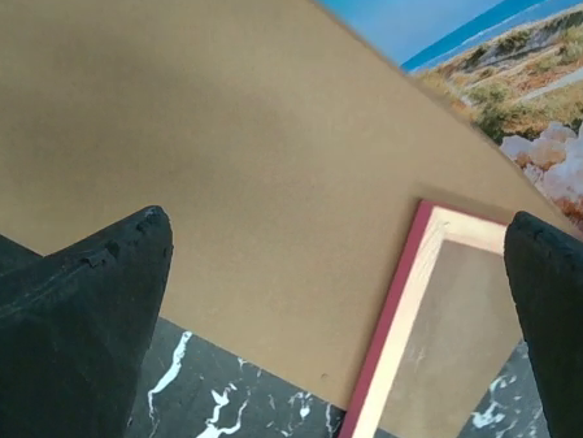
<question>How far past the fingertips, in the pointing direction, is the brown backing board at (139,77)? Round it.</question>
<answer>approximately 15 centimetres</answer>
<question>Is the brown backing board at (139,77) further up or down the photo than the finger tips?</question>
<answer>up</answer>
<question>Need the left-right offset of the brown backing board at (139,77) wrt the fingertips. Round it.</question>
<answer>left by 11 centimetres</answer>
